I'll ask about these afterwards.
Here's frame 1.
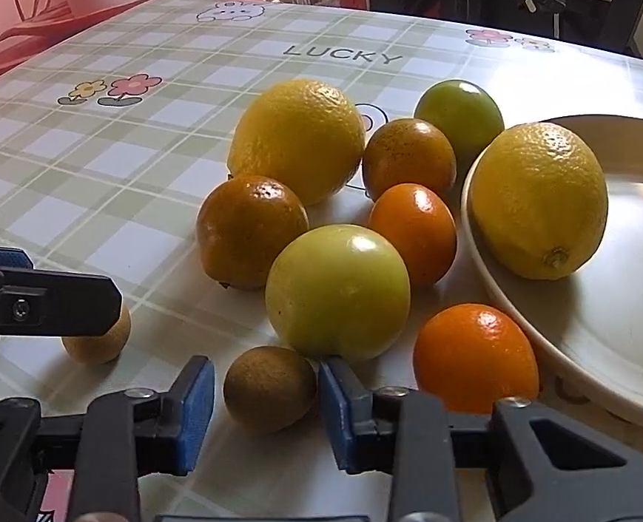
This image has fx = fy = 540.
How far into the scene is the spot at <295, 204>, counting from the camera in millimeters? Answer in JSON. {"answer_mm": 203}
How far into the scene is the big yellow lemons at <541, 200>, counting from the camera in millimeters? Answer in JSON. {"answer_mm": 181}
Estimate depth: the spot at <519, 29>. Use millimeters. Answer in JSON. {"answer_mm": 1030}
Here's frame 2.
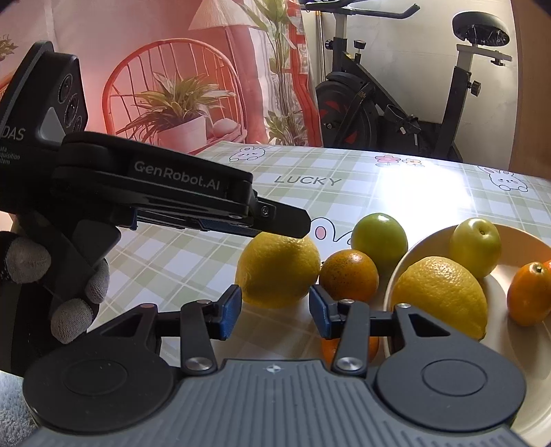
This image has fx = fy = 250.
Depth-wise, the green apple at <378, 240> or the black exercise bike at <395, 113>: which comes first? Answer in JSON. {"answer": "green apple"}
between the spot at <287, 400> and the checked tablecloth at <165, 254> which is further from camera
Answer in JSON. {"answer": "checked tablecloth at <165, 254>"}
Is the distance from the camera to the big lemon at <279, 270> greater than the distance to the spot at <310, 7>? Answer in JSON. {"answer": false}
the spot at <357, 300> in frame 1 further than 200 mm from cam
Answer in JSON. {"answer": false}
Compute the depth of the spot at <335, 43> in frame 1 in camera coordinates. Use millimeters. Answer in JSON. {"answer_mm": 418}
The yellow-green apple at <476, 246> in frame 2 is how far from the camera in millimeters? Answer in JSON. {"answer_mm": 137}
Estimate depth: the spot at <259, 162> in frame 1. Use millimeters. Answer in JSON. {"answer_mm": 223}
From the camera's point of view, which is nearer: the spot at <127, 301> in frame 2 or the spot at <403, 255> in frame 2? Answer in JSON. {"answer": "spot at <403, 255> in frame 2"}
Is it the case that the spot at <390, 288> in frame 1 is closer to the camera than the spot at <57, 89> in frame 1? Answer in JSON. {"answer": true}
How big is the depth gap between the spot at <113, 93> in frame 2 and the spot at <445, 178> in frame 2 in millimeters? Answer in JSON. {"answer_mm": 178}
